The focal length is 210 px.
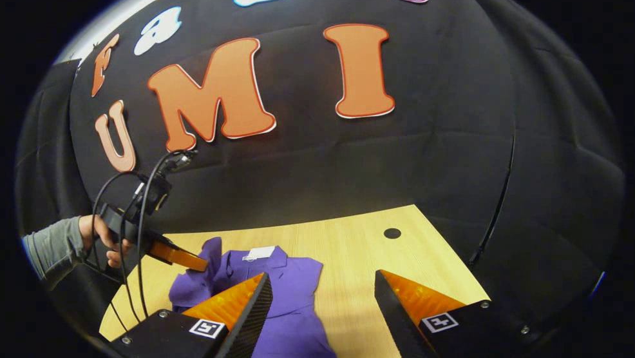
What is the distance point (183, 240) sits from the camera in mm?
674

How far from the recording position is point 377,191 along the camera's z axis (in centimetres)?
66.1

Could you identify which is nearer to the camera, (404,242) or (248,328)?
(248,328)

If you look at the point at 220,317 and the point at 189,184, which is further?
the point at 189,184

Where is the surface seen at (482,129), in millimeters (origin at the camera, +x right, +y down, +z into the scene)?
(556, -200, 516)

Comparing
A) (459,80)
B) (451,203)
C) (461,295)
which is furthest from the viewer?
(451,203)

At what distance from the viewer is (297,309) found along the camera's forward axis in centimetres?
35.2

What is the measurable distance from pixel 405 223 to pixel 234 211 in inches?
22.90

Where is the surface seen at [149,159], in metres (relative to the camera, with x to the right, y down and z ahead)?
(-0.558, -0.083, 0.521)

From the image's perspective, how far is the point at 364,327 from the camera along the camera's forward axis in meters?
0.296

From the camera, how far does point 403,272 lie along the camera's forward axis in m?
0.429

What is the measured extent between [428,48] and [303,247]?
0.752 metres

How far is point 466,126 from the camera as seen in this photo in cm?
51.9

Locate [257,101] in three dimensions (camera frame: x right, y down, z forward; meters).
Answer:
(-0.145, -0.216, 0.462)

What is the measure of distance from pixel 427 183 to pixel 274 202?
52.6cm

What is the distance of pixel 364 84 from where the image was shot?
45.7 centimetres

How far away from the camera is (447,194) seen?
651mm

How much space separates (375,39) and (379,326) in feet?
2.356

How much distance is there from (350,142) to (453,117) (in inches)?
13.46

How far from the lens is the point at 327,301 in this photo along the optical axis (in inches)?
14.97

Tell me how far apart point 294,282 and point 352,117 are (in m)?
0.489

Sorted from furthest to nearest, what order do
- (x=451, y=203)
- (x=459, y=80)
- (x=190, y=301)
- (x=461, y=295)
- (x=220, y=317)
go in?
(x=451, y=203) > (x=459, y=80) > (x=190, y=301) > (x=461, y=295) > (x=220, y=317)

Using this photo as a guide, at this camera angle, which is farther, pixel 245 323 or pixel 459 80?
pixel 459 80
